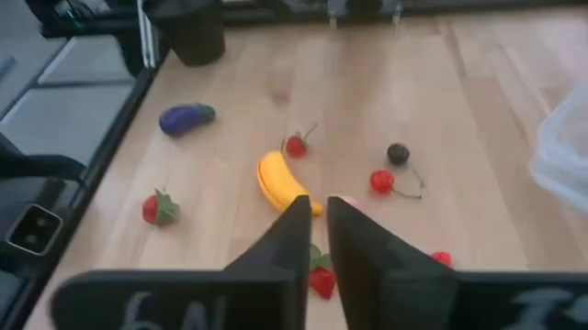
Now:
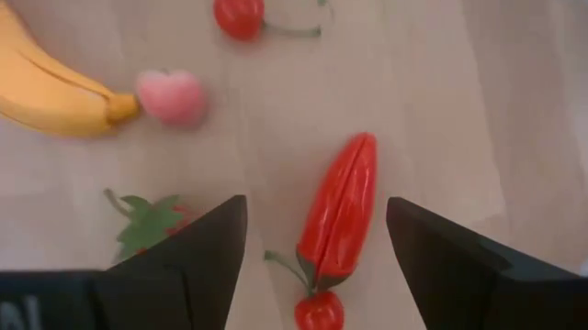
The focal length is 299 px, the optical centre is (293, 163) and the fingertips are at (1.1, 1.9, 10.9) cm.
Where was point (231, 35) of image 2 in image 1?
[375, 189]
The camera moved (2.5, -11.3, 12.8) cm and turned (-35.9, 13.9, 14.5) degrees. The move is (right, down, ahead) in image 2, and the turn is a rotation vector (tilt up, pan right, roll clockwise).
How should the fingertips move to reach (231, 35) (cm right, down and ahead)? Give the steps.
Same point in image 1: (375, 189)
Lens distortion: small
With the camera's turn undone = (375, 189) rotated by (35.9, -13.9, -14.5) degrees = (284, -28)
Disparity in y = -28 - 35 = -63 px
Pixels from centre = -28 - 163 = -191 px
Depth = (focal length * move down - pixels from centre * move ahead) / disparity = (299 * (-11.3) - (-191) * 12.8) / (-63) = (-3378.7 - (-2444.8)) / (-63) = -933.9 / (-63) = 14.8 cm
Right of the camera = (x - centre x) * depth / focal length = (231 - 293) * 14.8 / 299 = -3.1 cm
Down from the camera = (y - centre y) * depth / focal length = (35 - 163) * 14.8 / 299 = -6.3 cm
From the fingertips = (right, down, depth) - fingertips = (-3.1, -6.3, 14.8) - (1.1, 1.9, 10.9) = (-4.2, -8.2, 3.9) cm
Between the fingers? no
